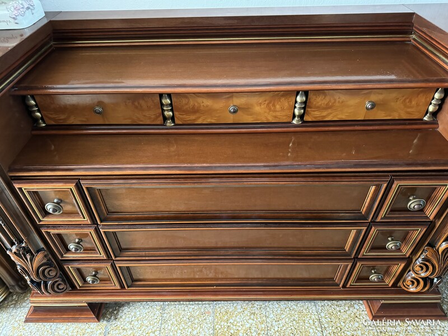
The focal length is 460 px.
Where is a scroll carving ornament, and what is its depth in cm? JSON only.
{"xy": [38, 270], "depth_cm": 155.9}
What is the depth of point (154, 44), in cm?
155.2
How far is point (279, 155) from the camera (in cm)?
135.9
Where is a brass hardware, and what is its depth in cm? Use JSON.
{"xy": [434, 105], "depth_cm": 140.2}
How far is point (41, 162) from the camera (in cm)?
135.0
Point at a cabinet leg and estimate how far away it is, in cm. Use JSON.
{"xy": [65, 313], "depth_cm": 178.7}
